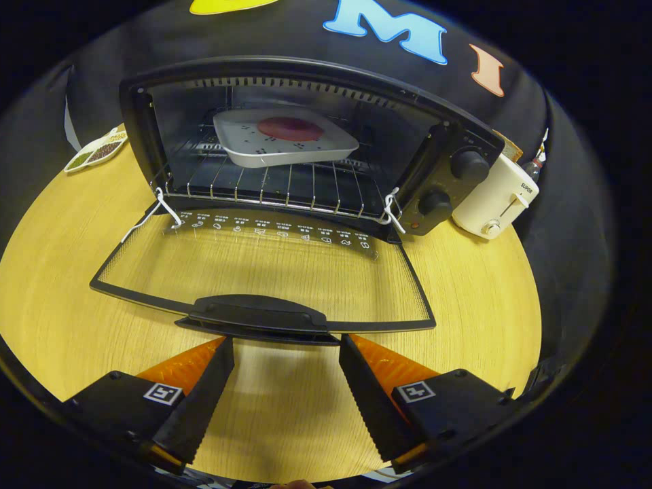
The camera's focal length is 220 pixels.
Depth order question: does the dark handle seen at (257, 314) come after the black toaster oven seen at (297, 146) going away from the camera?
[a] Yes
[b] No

[b]

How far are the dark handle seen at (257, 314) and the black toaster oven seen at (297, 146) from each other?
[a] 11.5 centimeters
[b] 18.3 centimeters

[b]

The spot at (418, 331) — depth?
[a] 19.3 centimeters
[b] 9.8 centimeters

[a]

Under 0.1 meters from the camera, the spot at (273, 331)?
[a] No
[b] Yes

[a]

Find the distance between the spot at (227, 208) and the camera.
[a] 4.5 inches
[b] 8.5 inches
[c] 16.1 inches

[b]

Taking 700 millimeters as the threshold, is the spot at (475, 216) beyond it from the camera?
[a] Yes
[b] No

[b]

